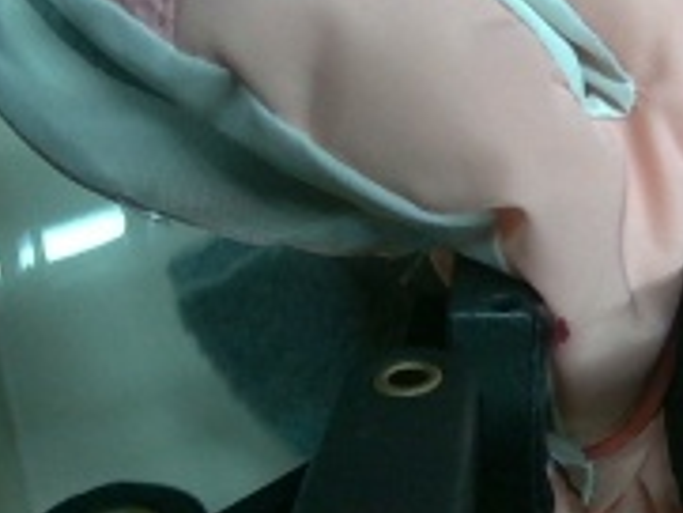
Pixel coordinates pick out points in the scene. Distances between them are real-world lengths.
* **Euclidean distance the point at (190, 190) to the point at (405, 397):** 3 centimetres
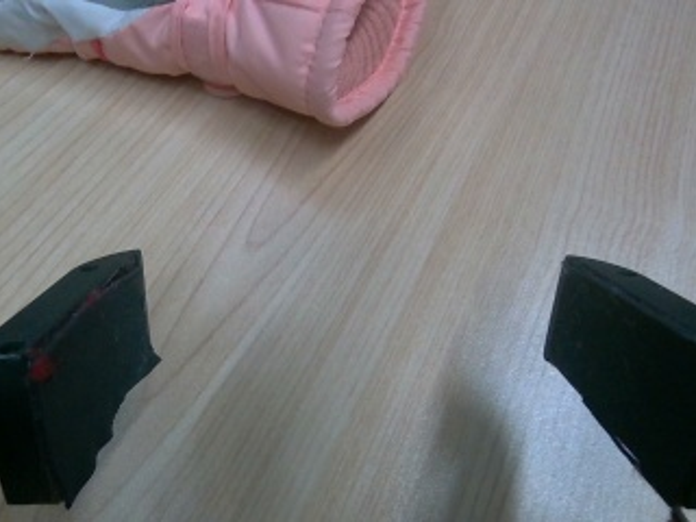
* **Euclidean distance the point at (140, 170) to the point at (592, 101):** 16 centimetres
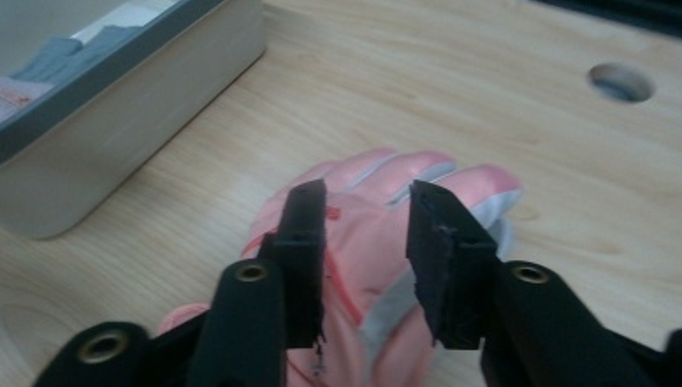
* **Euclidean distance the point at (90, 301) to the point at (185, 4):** 19 centimetres
